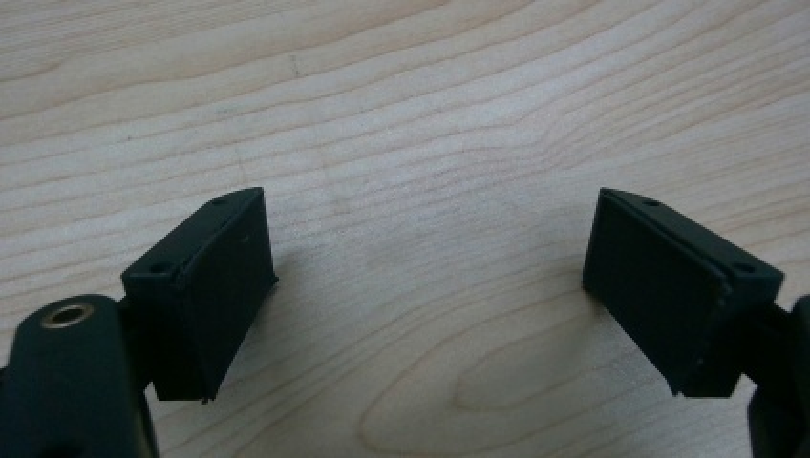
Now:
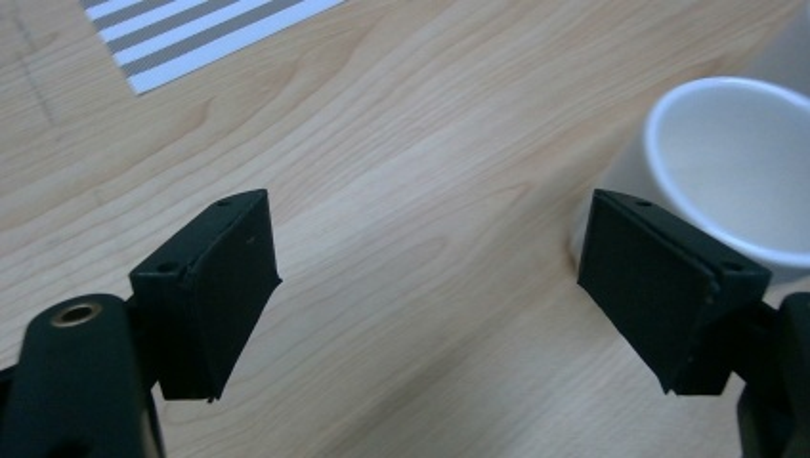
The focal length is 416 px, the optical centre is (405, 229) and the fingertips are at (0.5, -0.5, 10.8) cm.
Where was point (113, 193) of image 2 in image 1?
[317, 67]
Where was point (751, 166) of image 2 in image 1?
out of view
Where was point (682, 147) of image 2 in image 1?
out of view
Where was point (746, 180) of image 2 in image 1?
out of view
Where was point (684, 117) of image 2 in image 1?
out of view
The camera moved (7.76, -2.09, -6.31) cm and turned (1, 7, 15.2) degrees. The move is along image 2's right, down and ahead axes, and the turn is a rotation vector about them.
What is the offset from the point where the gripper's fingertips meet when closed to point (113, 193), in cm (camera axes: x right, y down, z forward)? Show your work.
Match in image 1: (317, 67)
Lens distortion: small
With the camera's turn undone = (317, 67) rotated by (-1, -7, -15.2) degrees = (223, 105)
Parallax in x = 223 - 113 = 110 px
Pixels from centre = 223 - 405 = -182 px
Depth = (focal length · move right - pixels from centre · move ahead) / parallax = (416 · 7.76 - (-182) · (-6.31)) / 110 = (3228.16 - 1148.42) / 110 = 2079.74 / 110 = 18.9 cm
Right of the camera = (x - centre x) · depth / focal length = (113 - 405) · 18.9 / 416 = -13.3 cm
Down from the camera = (y - centre y) · depth / focal length = (193 - 229) · 18.9 / 416 = -1.6 cm
Offset = (right, down, depth) - fingertips = (-13.3, -1.6, 18.9) - (0.5, -0.5, 10.8) = (-13.8, -1.1, 8.1) cm
Between the fingers? no
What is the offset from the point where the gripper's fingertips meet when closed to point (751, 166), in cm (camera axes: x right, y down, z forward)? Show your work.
Match in image 1: out of view, so can't triangulate
Estimated depth ≈ 13.1 cm
Right of the camera = (x - centre x) · depth / focal length = (751 - 405) · 13.1 / 416 = 10.9 cm
Down from the camera = (y - centre y) · depth / focal length = (166 - 229) · 13.1 / 416 = -2.0 cm
Offset = (right, down, depth) - fingertips = (10.9, -2.0, 13.1) - (0.5, -0.5, 10.8) = (10.4, -1.5, 2.3) cm
Between the fingers? no
